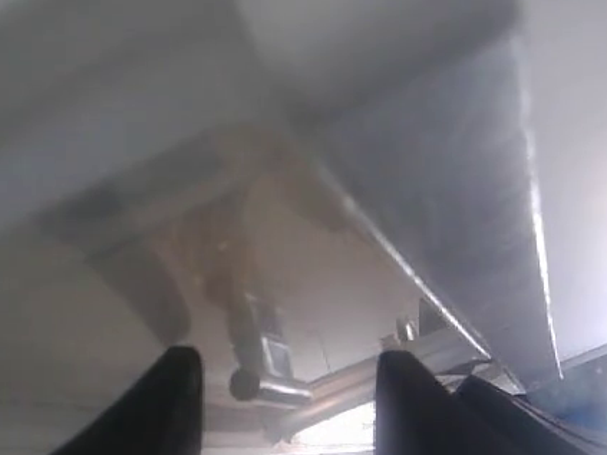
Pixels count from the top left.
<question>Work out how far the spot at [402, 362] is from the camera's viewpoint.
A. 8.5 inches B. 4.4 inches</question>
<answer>B. 4.4 inches</answer>
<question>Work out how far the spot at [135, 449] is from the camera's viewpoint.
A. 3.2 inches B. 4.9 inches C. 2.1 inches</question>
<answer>A. 3.2 inches</answer>
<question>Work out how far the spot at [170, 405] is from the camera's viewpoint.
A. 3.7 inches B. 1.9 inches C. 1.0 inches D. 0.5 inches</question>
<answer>A. 3.7 inches</answer>
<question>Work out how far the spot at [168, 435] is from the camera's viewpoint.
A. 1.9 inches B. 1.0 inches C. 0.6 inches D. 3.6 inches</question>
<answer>D. 3.6 inches</answer>
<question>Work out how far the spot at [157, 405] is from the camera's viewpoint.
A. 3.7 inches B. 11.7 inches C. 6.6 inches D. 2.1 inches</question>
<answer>A. 3.7 inches</answer>
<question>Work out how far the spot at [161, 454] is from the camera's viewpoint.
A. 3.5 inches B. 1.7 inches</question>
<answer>A. 3.5 inches</answer>
